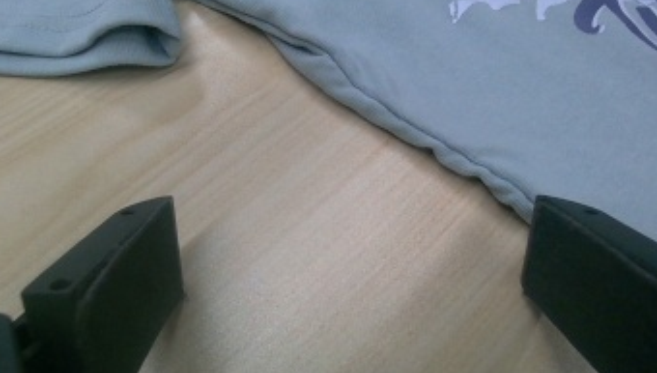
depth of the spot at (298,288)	4 inches
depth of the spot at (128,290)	3 inches
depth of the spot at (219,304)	4 inches
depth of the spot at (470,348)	4 inches
